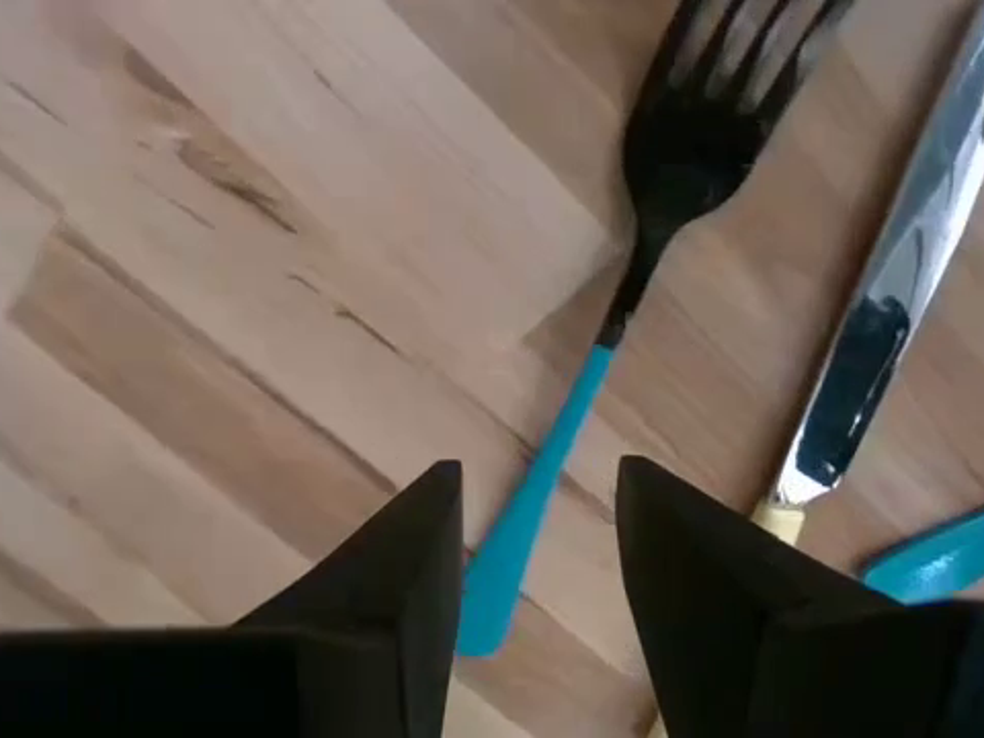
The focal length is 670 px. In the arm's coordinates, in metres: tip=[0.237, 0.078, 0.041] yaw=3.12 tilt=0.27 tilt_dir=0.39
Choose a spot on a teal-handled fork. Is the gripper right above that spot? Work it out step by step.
Teal-handled fork: pixel (736, 52)
Going straight down, the gripper lands at: (570, 354)
Error right in the image: about 0.026 m
Error up in the image: about 0.064 m
Image right, in the arm's axes = (cos(yaw), sin(yaw)) = (cos(3.12), sin(3.12)) = (-1.000, 0.022)
Image up, in the arm's axes = (-sin(yaw), cos(yaw)) = (-0.022, -1.000)
Move = error right * image right + error up * image up = 0.026 * (-1.000, 0.022) + 0.064 * (-0.022, -1.000) = (-0.027, -0.063) m
New position = tip + move = (0.237, 0.078) + (-0.027, -0.063) = (0.210, 0.015) m
Length of the move = sqrt((-0.027)^2 + (-0.063)^2) = 0.069 m
Lined up (within 0.02 m)? 0.069 >= 0.02, so no
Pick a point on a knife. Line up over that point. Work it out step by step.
Knife: pixel (923, 228)
Going straight down, the gripper lands at: (570, 354)
Error right in the image: about 0.065 m
Error up in the image: about 0.033 m
Image right, in the arm's axes = (cos(yaw), sin(yaw)) = (cos(3.12), sin(3.12)) = (-1.000, 0.022)
Image up, in the arm's axes = (-sin(yaw), cos(yaw)) = (-0.022, -1.000)
Move = error right * image right + error up * image up = 0.065 * (-1.000, 0.022) + 0.033 * (-0.022, -1.000) = (-0.066, -0.032) m
New position = tip + move = (0.237, 0.078) + (-0.066, -0.032) = (0.171, 0.046) m
Length of the move = sqrt((-0.066)^2 + (-0.032)^2) = 0.073 m
Already lined up (within 0.02 m)? 0.073 >= 0.02, so no
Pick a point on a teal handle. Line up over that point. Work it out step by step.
Teal handle: pixel (941, 562)
Going straight down, the gripper lands at: (570, 354)
Error right in the image: about 0.092 m
Error up in the image: about -0.045 m
Image right, in the arm's axes = (cos(yaw), sin(yaw)) = (cos(3.12), sin(3.12)) = (-1.000, 0.022)
Image up, in the arm's axes = (-sin(yaw), cos(yaw)) = (-0.022, -1.000)
Move = error right * image right + error up * image up = 0.092 * (-1.000, 0.022) + (-0.045) * (-0.022, -1.000) = (-0.091, 0.047) m
New position = tip + move = (0.237, 0.078) + (-0.091, 0.047) = (0.146, 0.125) m
Length of the move = sqrt((-0.091)^2 + 0.047^2) = 0.102 m
Already lined up (within 0.02 m)? 0.102 >= 0.02, so no
